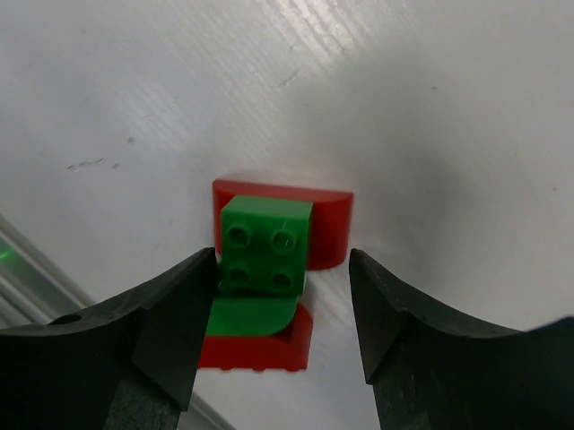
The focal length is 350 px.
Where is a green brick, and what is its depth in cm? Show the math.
Position in the image: (265, 230)
Opposite edges: (258, 291), (267, 198)
Size in pixels = sqrt((267 - 258)^2 + (291 - 198)^2) = 93 px
Real size: about 3.6 cm
Distance = focal length * real size / size in pixels = 350 * 3.6 / 93 = 13.5 cm
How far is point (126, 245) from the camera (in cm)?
17.9
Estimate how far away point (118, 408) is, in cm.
7.1
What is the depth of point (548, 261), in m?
0.151
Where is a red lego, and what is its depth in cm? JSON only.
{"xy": [332, 205], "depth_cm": 14.2}
